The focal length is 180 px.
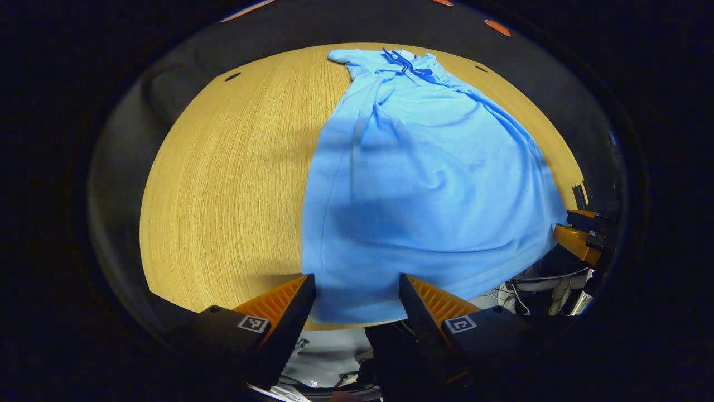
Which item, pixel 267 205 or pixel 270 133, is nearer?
pixel 267 205

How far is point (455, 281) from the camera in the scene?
13.9 cm

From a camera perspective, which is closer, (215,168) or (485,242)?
(485,242)

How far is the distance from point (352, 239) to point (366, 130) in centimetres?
13.5

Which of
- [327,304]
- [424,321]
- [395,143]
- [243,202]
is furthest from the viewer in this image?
[395,143]

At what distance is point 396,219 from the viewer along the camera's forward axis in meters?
0.154

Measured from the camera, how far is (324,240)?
15.0cm

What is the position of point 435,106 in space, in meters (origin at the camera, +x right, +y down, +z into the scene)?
(0.118, -0.165, 0.207)

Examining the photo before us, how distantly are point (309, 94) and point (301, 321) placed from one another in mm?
310

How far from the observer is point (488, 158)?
0.582 feet

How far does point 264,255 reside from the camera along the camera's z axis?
0.463ft

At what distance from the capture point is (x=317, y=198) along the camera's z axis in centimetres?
16.0

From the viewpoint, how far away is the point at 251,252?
0.142m

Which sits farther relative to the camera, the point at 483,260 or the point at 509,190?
the point at 509,190

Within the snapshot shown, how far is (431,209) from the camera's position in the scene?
0.157 m

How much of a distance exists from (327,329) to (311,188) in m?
0.157

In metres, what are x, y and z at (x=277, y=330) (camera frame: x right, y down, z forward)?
(-0.041, 0.075, 0.065)

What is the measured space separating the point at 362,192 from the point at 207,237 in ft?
0.594

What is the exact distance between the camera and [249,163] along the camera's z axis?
173mm

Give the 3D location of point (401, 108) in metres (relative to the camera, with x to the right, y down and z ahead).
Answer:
(0.061, -0.147, 0.201)

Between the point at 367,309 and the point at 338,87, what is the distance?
1.081 feet

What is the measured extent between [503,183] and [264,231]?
0.915 ft

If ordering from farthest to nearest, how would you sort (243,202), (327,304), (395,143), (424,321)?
(395,143)
(243,202)
(327,304)
(424,321)
